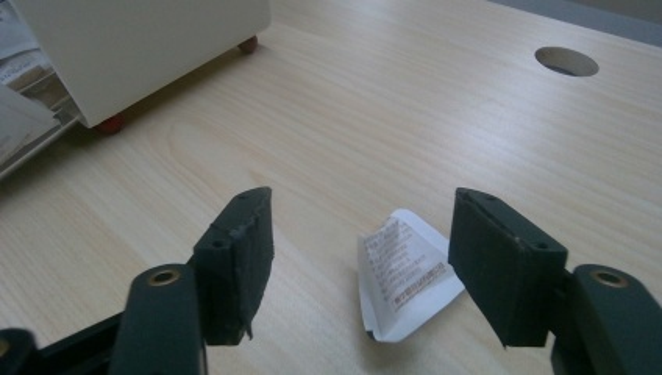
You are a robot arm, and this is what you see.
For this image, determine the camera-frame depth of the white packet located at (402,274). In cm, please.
About 13.9cm.
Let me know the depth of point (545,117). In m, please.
0.232m or so.
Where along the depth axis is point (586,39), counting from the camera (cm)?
The camera is 31.0cm from point (586,39).
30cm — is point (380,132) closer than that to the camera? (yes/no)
yes
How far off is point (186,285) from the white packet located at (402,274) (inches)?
Approximately 3.8in.
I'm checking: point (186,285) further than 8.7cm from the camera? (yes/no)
no
